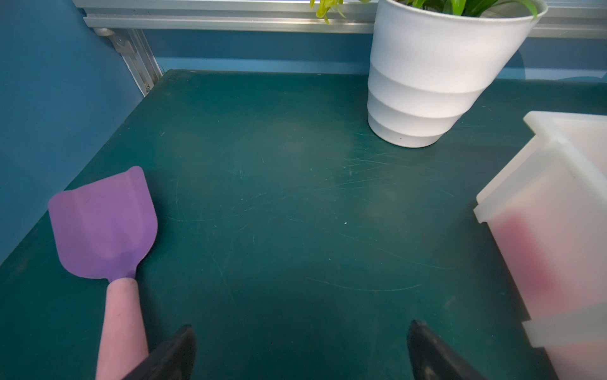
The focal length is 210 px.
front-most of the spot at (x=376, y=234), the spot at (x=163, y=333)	The spot at (x=163, y=333)
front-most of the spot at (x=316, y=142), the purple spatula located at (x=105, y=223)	The purple spatula located at (x=105, y=223)
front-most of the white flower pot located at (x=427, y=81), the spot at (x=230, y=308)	The spot at (x=230, y=308)
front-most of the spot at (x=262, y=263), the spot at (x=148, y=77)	The spot at (x=262, y=263)
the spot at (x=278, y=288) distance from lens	6 in
